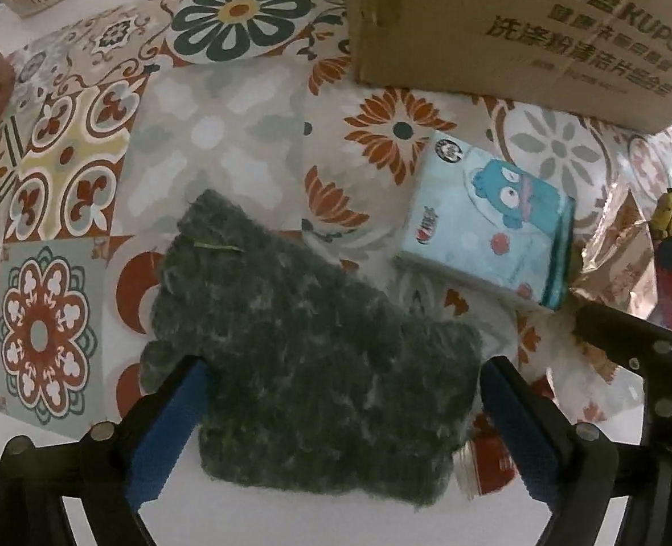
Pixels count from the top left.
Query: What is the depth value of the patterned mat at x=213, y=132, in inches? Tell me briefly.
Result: Around 6.0 inches.
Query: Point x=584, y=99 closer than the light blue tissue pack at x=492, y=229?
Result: no
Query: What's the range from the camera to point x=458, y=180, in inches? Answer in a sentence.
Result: Its depth is about 4.7 inches.
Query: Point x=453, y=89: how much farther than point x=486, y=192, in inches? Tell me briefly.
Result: About 1.4 inches further away.
